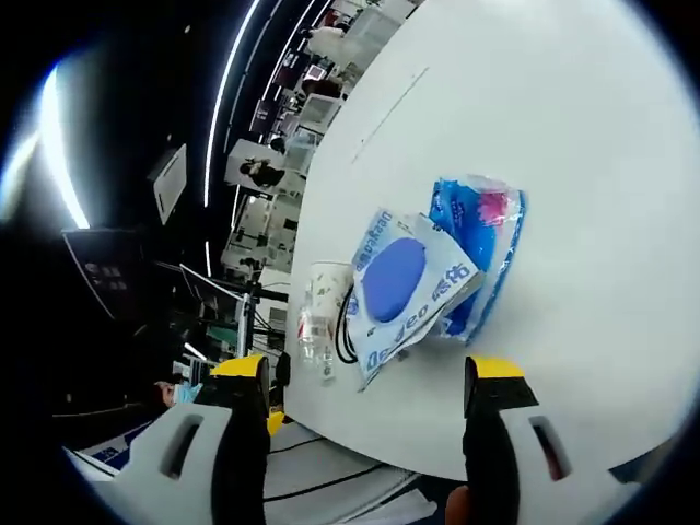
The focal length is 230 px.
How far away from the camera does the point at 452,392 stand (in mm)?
156

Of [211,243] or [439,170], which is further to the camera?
[211,243]

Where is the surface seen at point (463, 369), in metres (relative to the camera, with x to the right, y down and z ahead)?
(0.081, 0.091, 0.156)

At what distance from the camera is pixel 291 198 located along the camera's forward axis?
4.21 meters

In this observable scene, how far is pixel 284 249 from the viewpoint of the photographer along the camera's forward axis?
4.80m

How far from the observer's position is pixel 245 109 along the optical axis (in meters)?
4.28

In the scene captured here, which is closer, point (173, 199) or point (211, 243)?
point (173, 199)

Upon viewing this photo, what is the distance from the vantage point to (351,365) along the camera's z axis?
11.88 inches

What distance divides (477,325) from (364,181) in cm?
34.8

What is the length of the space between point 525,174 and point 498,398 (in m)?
0.17

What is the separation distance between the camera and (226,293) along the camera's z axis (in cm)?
62.5

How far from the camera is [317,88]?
7.215 ft

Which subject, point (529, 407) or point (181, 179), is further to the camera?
point (181, 179)

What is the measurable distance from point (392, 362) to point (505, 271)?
0.15m

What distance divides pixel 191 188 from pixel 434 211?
4.87m

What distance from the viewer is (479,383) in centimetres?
7.5

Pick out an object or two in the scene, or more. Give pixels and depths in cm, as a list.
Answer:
- packets [421, 279]: 16.3 cm
- cup [326, 286]: 32.9 cm

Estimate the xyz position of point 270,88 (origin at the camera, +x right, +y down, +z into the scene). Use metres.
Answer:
(-2.161, -3.967, 4.067)
